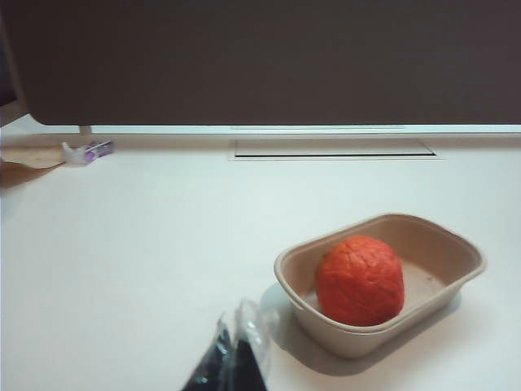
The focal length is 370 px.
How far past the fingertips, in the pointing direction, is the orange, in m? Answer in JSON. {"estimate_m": 0.148}
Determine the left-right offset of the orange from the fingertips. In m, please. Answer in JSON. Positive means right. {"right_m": 0.076}
